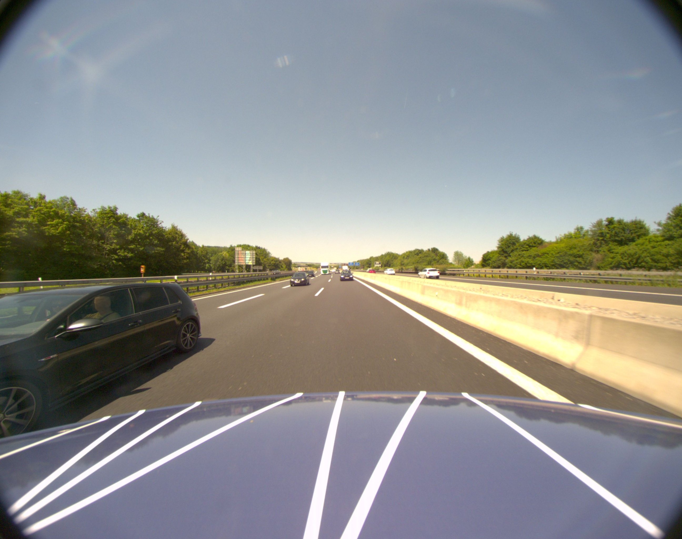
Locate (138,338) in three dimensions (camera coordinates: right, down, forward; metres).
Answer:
(-3.03, 0.99, 3.56)

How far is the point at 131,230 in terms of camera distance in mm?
41314

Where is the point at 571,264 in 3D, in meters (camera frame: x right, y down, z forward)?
(44.46, -1.50, 46.47)

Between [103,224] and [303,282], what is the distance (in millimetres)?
39196

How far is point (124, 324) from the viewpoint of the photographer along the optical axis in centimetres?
375

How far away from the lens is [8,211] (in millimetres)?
29722

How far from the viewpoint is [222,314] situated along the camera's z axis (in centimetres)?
971

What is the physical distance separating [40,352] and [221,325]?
16.9 ft

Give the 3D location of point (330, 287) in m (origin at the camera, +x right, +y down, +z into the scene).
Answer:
(-1.12, 1.41, 21.82)

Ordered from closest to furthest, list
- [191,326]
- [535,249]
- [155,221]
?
[191,326] → [155,221] → [535,249]

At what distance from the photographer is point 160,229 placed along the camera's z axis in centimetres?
4425

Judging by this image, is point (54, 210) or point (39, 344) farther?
point (54, 210)

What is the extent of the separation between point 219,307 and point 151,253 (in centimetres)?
4209

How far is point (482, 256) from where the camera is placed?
234ft

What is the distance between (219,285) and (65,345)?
22586 millimetres

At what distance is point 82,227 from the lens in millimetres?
35703

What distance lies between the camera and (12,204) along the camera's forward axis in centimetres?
3081

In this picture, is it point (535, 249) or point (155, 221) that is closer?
point (155, 221)

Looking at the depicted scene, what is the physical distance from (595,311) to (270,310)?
406 inches

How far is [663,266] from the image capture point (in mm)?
34200

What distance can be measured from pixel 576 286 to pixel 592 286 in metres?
0.83

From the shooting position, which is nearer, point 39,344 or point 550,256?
point 39,344

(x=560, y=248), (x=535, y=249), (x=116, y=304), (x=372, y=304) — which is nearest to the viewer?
(x=116, y=304)
